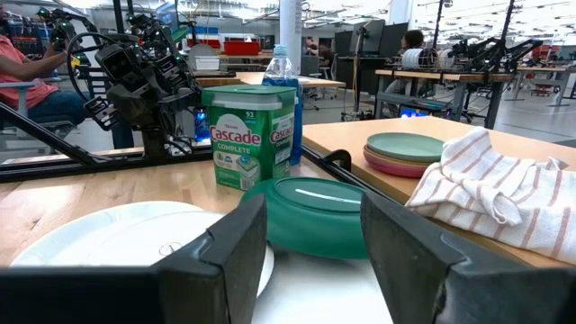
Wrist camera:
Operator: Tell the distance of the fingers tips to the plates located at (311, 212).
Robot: 0.261 m.
